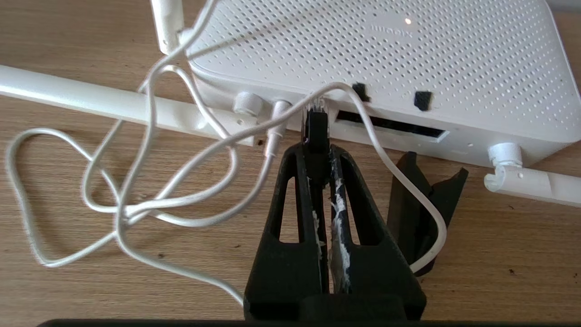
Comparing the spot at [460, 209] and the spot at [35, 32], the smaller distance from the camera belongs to the spot at [460, 209].
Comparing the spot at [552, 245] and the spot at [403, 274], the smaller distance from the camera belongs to the spot at [403, 274].
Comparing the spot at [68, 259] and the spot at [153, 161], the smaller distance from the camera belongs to the spot at [68, 259].
